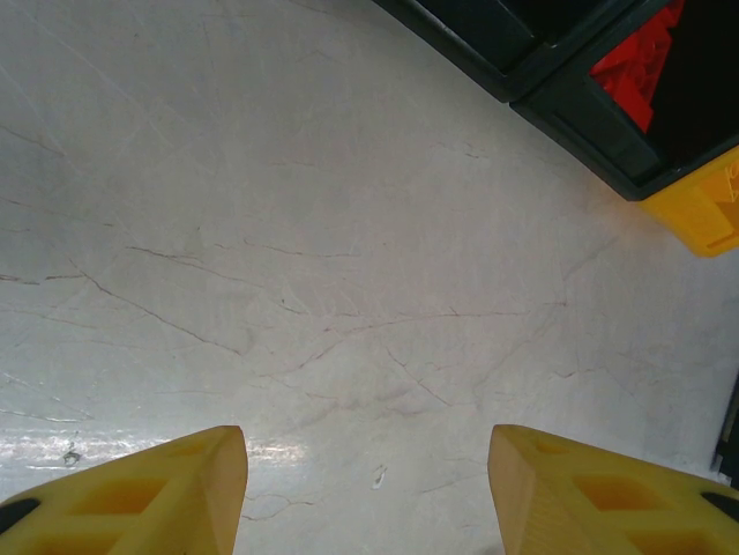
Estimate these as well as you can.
[request] How much distance lies between the point at (513, 476) and the point at (559, 419), point to point (cm)?
[reply] roughly 26.2 centimeters
[request] Depth comparison between the point at (499, 207) and the point at (546, 371): which is farther?
[reply] It would be the point at (546, 371).
[request] Tell me the distance from the viewpoint to the point at (695, 165). In cm, please.
[reply] Close to 23.6 centimeters.
[request] distance camera the point at (425, 239)
In cm, please.
[reply] Somewhere near 21.5 centimeters.
[request] Along the viewing direction, how far away is the point at (513, 476) (cm)?
[reply] I'd estimate 8.0 centimeters.
[request] Between the point at (559, 419) and the point at (304, 322), which is at greater depth?
[reply] My answer is the point at (559, 419).
